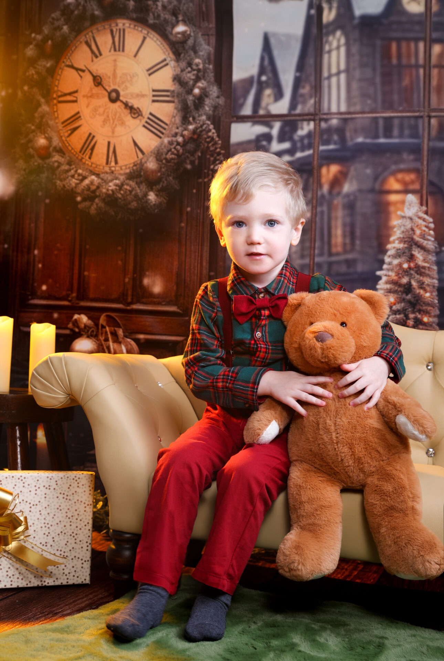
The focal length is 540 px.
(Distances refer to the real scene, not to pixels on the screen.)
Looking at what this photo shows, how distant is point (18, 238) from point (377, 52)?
5.72 feet

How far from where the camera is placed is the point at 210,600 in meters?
1.00

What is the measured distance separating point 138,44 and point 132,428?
189 cm

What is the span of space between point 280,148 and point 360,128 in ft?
1.10

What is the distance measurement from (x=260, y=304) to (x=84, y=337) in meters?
1.23

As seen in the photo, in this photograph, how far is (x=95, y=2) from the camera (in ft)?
7.92

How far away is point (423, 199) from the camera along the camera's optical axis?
2168 mm

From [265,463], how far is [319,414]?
0.48ft

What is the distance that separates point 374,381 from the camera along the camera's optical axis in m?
1.05

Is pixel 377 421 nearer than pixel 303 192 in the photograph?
Yes

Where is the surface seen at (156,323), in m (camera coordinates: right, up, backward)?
(-0.28, 0.03, -2.36)

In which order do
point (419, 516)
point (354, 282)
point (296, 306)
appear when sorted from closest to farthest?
point (419, 516) → point (296, 306) → point (354, 282)

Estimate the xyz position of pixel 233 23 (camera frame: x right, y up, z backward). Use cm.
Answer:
(5, 132, -233)

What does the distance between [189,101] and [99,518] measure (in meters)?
1.71

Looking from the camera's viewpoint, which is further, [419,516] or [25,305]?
[25,305]

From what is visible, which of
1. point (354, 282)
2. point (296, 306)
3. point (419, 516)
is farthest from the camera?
point (354, 282)

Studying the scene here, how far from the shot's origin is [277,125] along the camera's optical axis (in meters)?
2.32

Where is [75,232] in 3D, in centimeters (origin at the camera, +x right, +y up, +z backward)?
(-65, 44, -244)

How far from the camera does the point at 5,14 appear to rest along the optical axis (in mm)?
2445

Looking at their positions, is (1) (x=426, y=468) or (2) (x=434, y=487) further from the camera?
(1) (x=426, y=468)

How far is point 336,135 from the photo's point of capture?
7.41ft

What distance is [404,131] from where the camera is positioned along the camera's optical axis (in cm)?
220

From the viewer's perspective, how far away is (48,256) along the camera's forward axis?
2469 millimetres
